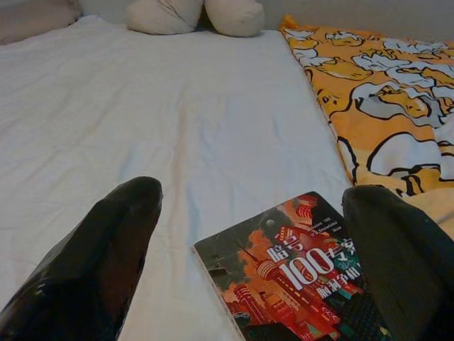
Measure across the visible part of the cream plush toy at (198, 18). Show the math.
Actual size ~ 44.7 cm
Edge pixels: (127, 18), (264, 18)
Size in pixels = 264 - 127 = 137 px
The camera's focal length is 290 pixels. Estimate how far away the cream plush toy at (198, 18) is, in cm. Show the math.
Depth = focal length * actual size / size in pixels = 290 * 44.7 / 137 = 94.6 cm
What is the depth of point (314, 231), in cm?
27.2
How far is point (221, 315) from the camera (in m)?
0.215
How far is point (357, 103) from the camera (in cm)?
50.5
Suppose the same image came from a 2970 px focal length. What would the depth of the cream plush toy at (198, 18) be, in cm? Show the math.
Depth = focal length * actual size / size in pixels = 2970 * 44.7 / 137 = 969.0 cm
